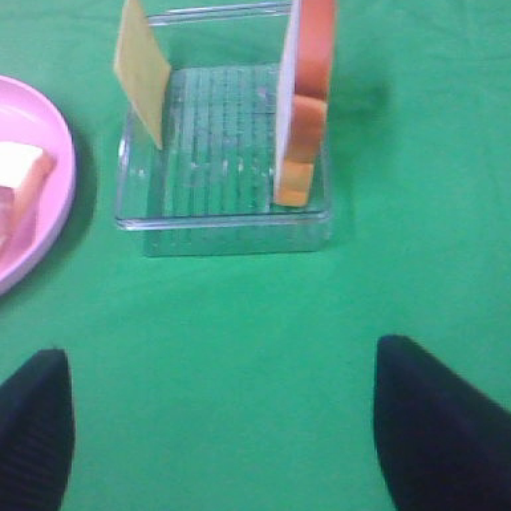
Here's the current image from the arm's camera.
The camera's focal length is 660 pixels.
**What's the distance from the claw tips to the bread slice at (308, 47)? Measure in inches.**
roughly 10.1 inches

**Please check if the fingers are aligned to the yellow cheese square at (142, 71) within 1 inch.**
no

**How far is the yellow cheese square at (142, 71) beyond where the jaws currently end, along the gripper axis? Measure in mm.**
roughly 378 millimetres

